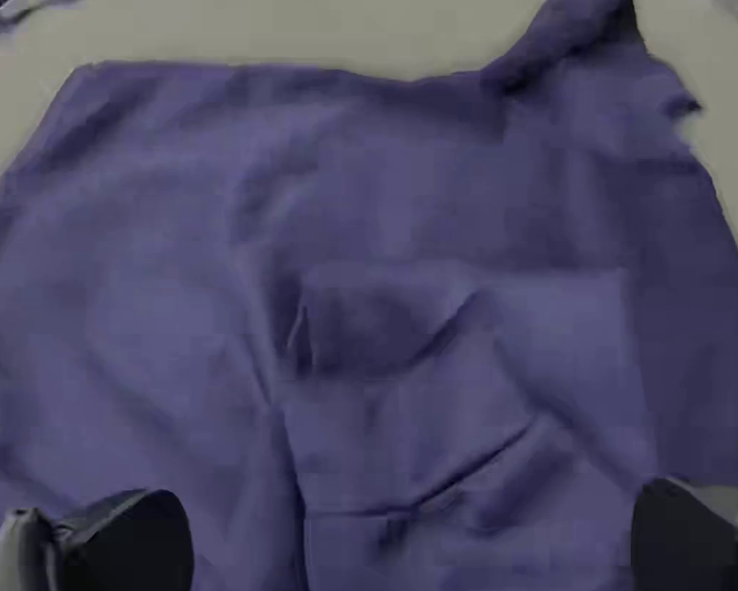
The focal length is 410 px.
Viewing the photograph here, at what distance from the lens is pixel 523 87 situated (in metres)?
0.273

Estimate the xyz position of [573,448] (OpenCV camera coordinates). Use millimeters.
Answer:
(91, 70, 163)

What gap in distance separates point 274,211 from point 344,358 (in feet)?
0.321

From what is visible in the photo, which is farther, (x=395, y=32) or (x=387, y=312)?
(x=395, y=32)

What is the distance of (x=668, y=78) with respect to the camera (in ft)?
0.930

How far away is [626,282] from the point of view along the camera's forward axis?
7.77 inches

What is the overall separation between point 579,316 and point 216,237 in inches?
7.91

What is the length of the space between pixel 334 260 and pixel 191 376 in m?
0.094

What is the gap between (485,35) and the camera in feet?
1.080

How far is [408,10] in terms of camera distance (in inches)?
14.09

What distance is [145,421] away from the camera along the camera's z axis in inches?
7.12

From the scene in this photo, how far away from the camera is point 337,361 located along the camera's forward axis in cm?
19.1

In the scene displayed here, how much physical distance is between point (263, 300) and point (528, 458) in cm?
14.6

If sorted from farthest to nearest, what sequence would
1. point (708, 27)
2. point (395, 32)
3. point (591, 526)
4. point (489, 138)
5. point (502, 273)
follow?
point (708, 27) → point (395, 32) → point (489, 138) → point (502, 273) → point (591, 526)

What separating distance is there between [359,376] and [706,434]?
18.0cm

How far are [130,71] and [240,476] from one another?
0.382 meters

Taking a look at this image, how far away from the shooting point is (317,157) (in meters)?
0.251

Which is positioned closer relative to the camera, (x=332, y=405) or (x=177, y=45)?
(x=332, y=405)

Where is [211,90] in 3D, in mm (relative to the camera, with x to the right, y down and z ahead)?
(-132, -166, 297)

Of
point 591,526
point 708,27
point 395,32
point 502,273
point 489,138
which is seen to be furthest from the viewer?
point 708,27

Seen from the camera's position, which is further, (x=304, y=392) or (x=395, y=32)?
(x=395, y=32)

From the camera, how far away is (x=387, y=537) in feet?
0.495

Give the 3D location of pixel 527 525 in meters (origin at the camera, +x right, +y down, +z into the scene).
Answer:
(0.065, 0.099, 0.150)
